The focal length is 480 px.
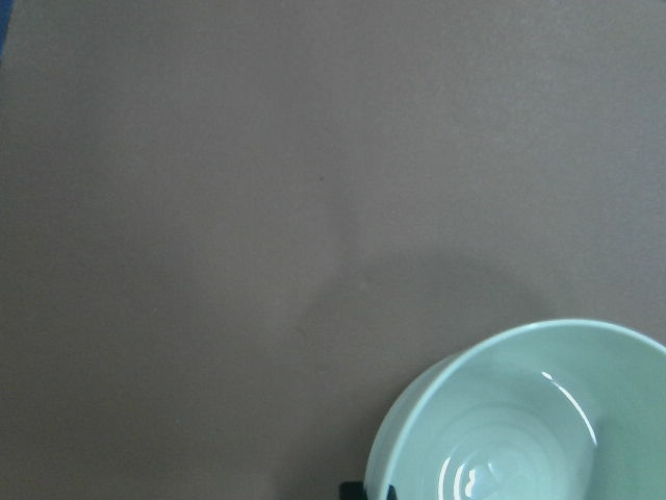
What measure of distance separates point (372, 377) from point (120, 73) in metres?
0.139

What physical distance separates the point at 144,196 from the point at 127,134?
0.073ft

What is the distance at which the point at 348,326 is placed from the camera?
6.80 inches

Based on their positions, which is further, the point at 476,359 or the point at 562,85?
the point at 562,85

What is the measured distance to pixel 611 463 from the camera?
17.1cm

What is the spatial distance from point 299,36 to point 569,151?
0.112 m

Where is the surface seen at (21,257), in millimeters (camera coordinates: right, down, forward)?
(-104, 2, 162)

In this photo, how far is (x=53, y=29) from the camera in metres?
0.168

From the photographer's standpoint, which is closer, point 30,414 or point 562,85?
point 30,414

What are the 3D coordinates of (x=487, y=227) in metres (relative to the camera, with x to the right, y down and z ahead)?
(0.058, -0.009, 0.182)

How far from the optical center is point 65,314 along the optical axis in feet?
0.531

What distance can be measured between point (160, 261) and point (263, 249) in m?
0.035

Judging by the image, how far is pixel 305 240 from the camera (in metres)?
0.173

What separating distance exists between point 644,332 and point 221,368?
0.526 ft

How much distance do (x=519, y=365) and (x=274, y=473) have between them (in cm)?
9.3

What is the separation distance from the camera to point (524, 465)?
171 millimetres

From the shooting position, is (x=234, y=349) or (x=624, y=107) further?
(x=624, y=107)

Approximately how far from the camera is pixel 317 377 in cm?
17.0

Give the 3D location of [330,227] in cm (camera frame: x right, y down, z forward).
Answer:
(-0.1, -0.9, 17.5)

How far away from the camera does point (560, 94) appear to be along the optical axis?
0.621ft

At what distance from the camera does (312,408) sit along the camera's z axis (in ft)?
0.555
